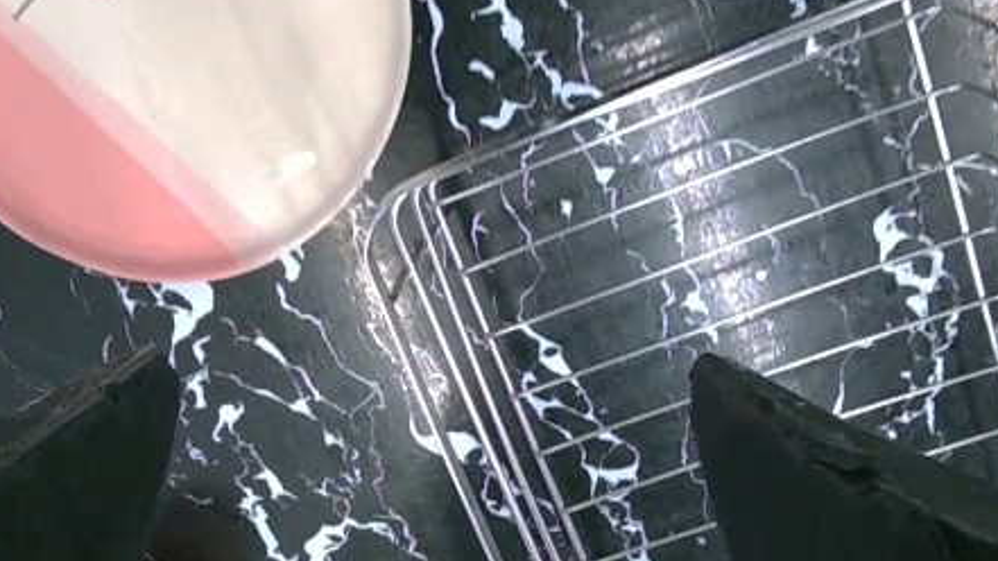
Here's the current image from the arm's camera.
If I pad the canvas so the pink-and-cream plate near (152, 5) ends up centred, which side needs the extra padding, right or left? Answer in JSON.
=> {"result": "left"}
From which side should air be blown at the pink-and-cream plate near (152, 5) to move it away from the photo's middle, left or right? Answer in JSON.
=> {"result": "right"}
